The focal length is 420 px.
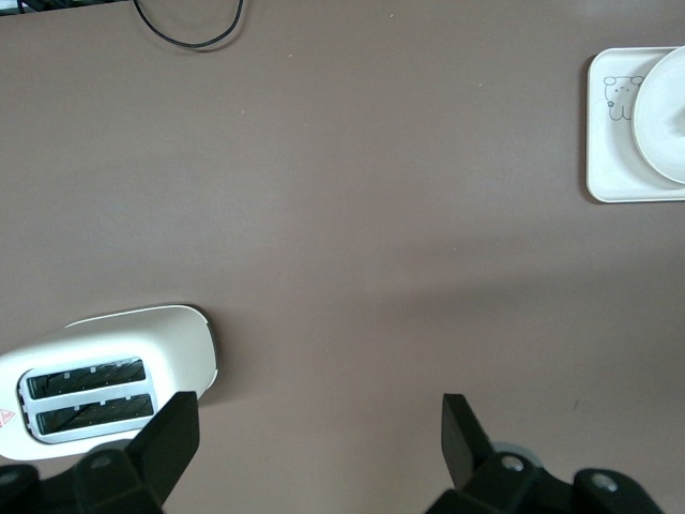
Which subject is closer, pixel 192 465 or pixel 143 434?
pixel 143 434

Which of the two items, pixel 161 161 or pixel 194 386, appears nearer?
pixel 194 386

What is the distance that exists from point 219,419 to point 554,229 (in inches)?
22.93

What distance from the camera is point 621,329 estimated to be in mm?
641

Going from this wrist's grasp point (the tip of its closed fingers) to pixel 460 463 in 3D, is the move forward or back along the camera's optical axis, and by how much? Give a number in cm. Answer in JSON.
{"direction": "back", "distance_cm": 3.7}

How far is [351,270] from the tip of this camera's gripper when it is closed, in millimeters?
454

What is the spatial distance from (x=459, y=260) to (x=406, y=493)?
374 millimetres

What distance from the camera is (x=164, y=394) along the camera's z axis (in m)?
0.47

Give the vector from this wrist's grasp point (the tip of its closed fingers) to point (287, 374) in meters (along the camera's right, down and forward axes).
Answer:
(-0.078, 0.107, 0.460)

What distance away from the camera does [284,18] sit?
58.3cm

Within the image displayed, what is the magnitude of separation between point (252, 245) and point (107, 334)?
0.717 ft

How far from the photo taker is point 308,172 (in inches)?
23.68

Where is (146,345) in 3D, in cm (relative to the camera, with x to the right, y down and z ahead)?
(-22.4, 9.4, 46.2)

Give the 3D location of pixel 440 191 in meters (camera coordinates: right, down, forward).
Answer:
(0.139, -0.104, 0.612)

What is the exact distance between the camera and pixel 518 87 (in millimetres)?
604

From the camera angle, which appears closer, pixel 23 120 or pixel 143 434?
pixel 143 434

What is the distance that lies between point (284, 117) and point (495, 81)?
0.31 m

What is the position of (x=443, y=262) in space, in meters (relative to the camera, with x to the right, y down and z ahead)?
(0.146, 0.002, 0.620)

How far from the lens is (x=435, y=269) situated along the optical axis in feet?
2.04

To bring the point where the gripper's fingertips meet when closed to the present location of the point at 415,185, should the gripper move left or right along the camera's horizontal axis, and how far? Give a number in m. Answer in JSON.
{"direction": "right", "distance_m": 0.113}

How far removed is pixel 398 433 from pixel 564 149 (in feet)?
1.63

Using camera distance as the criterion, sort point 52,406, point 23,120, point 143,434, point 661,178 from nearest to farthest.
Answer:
point 143,434
point 52,406
point 23,120
point 661,178

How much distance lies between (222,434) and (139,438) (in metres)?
0.57

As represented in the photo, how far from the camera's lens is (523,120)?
60.9 centimetres

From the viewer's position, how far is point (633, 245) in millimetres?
631

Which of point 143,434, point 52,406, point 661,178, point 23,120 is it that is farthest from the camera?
point 661,178

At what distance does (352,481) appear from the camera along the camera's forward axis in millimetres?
643
